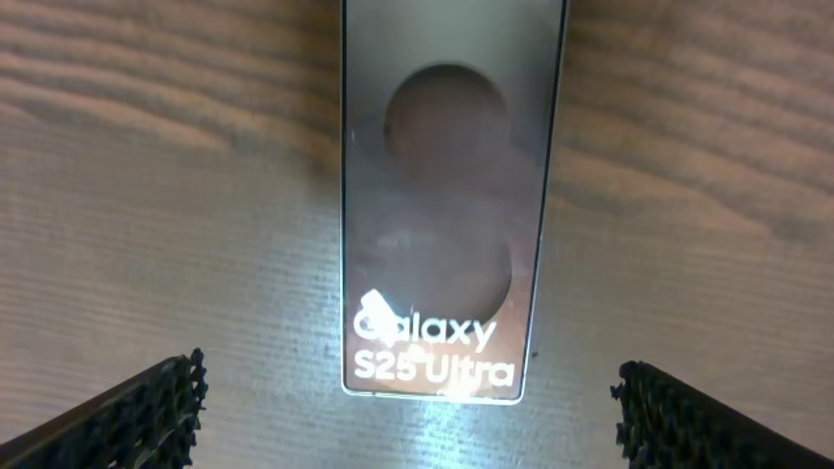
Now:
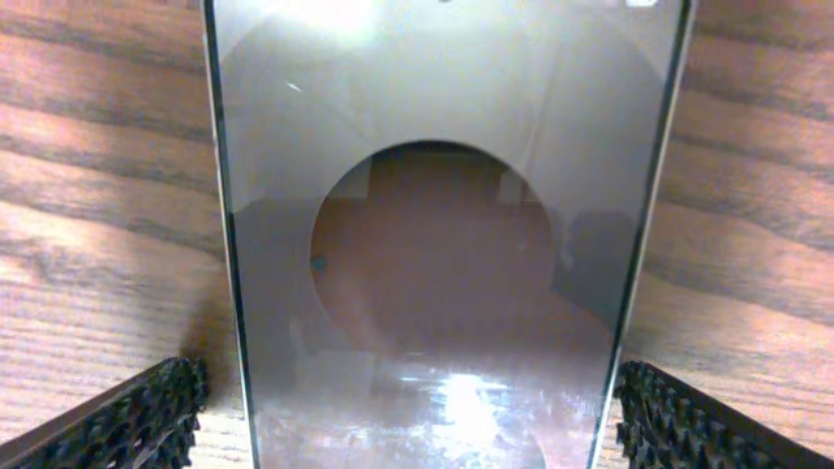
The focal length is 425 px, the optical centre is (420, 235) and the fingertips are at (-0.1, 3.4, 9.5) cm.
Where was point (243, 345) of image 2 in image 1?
[343, 189]
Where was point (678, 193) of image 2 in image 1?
[577, 101]
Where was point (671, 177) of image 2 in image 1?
[571, 93]
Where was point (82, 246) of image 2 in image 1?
[258, 129]
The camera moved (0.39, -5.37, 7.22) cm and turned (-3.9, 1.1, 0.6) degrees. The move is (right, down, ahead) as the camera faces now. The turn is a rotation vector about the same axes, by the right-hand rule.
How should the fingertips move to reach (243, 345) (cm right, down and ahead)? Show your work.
Same point in image 1: (343, 189)
Lens distortion: small
With the camera's turn undone = (343, 189) rotated by (3.9, -1.1, -0.6) degrees = (333, 160)
Disparity in y = 160 − 345 = -185 px
Pixels from centre = 160 − 235 = -75 px
Depth = (focal length × move down − pixels from centre × move ahead) ÷ disparity = (425 × (-5.37) − (-75) × 7.22) ÷ (-185) = (-2282.25 − (-541.5)) ÷ (-185) = -1740.75 ÷ (-185) = 9.4 cm
Right of the camera = (x − centre x) × depth ÷ focal length = (243 − 420) × 9.4 ÷ 425 = -3.9 cm
Down from the camera = (y − centre y) × depth ÷ focal length = (345 − 235) × 9.4 ÷ 425 = 2.4 cm
From the fingertips = (right, down, depth) − fingertips = (-3.9, 2.4, 9.4) − (-0.1, 3.4, 9.5) = (-3.8, -1.0, -0.1) cm
If I closed now, would that point be between the fingertips? maybe
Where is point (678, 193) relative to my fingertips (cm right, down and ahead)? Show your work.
Same point in image 1: (577, 101)
Lens distortion: small
With the camera's turn undone = (577, 101) rotated by (3.9, -1.1, -0.6) degrees = (570, 68)
Disparity in y = 68 − 193 = -125 px
Pixels from centre = 68 − 235 = -167 px
Depth = (focal length × move down − pixels from centre × move ahead) ÷ disparity = (425 × (-5.37) − (-167) × 7.22) ÷ (-125) = (-2282.25 − (-1205.74)) ÷ (-125) = -1076.51 ÷ (-125) = 8.6 cm
Right of the camera = (x − centre x) × depth ÷ focal length = (678 − 420) × 8.6 ÷ 425 = 5.2 cm
Down from the camera = (y − centre y) × depth ÷ focal length = (193 − 235) × 8.6 ÷ 425 = -0.8 cm
From the fingertips = (right, down, depth) − fingertips = (5.2, -0.8, 8.6) − (-0.1, 3.4, 9.5) = (5.3, -4.2, -0.9) cm
If I closed now, would that point be between the fingertips? no
